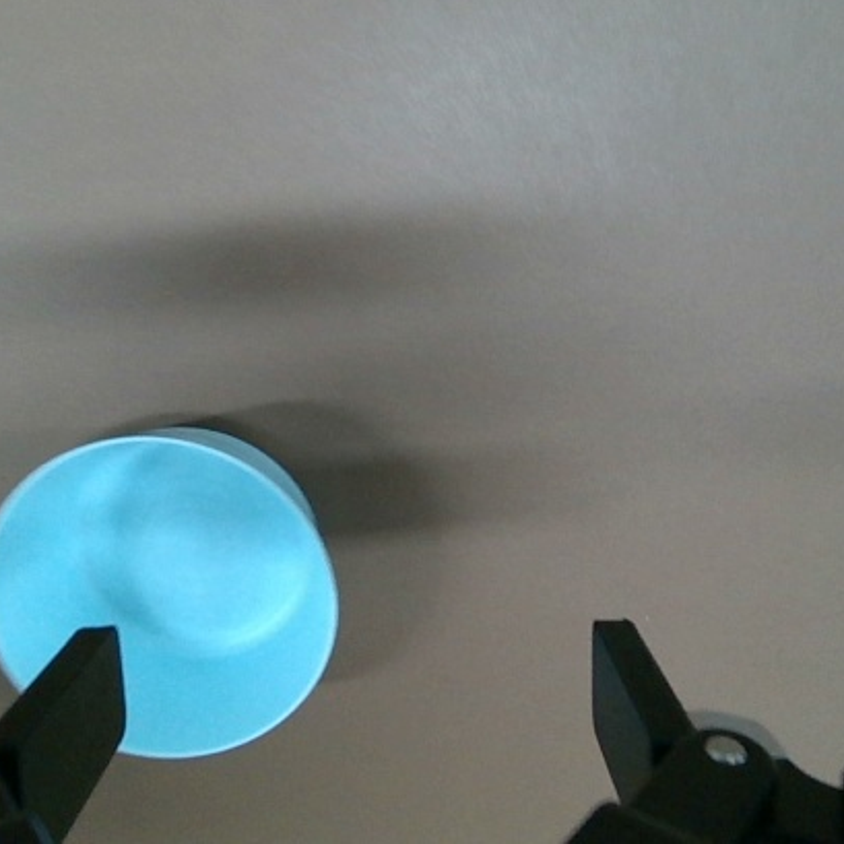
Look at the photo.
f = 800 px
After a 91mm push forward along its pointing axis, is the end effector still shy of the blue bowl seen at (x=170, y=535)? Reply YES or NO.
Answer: YES.
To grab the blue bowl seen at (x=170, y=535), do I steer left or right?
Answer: left
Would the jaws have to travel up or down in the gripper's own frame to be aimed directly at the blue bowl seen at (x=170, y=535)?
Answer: Down.
